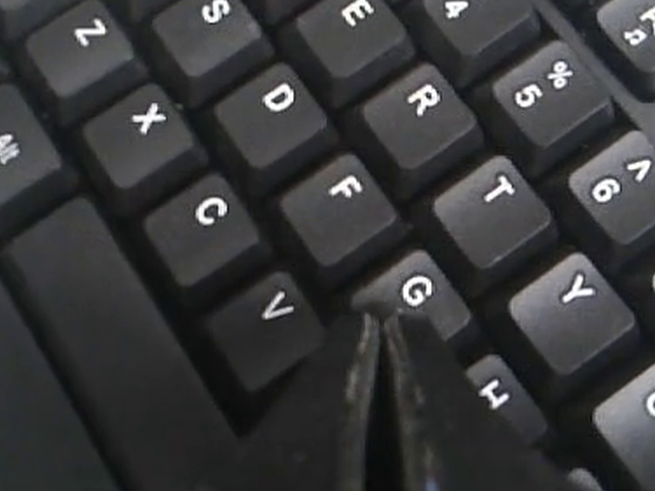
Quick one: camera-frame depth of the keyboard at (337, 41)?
Estimated at 139 millimeters.
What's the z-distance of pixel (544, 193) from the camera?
Roughly 132 millimeters from the viewpoint.
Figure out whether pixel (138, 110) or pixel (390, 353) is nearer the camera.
Looks like pixel (390, 353).
